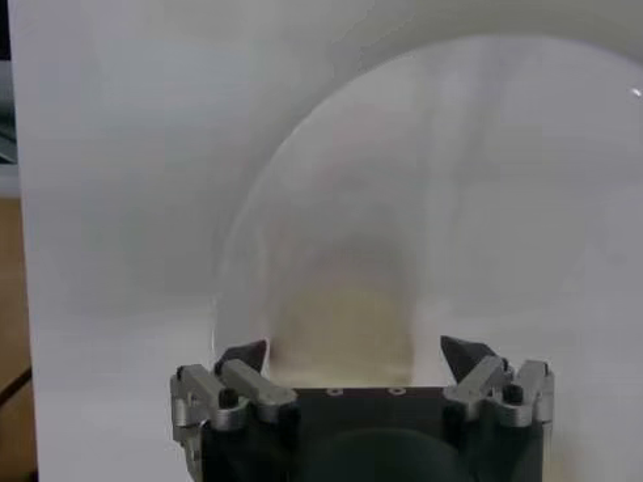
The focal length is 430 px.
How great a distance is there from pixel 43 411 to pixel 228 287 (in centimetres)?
13.4

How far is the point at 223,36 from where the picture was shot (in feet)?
0.78

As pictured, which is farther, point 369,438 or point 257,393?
point 257,393

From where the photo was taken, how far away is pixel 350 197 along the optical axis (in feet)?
0.76

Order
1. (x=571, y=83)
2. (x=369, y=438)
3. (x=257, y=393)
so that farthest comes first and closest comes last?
(x=571, y=83) → (x=257, y=393) → (x=369, y=438)

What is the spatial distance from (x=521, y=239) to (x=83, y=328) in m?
0.25

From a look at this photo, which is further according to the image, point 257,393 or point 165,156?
point 165,156

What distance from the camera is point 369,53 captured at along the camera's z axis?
238 mm

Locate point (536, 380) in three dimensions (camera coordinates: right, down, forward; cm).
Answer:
(8.2, 5.3, 16.1)

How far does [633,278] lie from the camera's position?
240 mm

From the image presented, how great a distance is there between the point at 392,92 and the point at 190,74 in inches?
4.33

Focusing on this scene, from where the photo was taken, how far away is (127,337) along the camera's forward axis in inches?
9.70

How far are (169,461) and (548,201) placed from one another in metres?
0.26

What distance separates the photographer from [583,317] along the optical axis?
24.3 cm

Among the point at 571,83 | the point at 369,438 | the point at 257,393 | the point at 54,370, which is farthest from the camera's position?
the point at 54,370

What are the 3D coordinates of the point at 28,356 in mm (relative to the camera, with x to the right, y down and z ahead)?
(-662, 262, 983)

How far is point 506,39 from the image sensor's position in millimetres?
216

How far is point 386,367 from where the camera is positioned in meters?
0.24

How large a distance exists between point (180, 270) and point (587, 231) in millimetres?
231

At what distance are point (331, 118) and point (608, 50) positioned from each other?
0.535ft

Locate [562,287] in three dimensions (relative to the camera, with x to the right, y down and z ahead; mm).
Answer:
(139, 27, 242)

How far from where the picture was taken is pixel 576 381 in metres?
0.25

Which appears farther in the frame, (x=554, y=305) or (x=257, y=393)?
(x=554, y=305)
